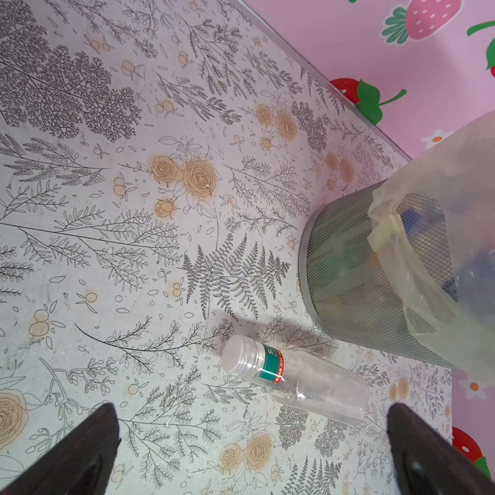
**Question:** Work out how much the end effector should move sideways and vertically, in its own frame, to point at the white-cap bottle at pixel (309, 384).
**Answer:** 2.3 in to the right, 6.7 in down

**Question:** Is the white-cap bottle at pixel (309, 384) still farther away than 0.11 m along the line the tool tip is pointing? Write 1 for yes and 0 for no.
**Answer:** 1

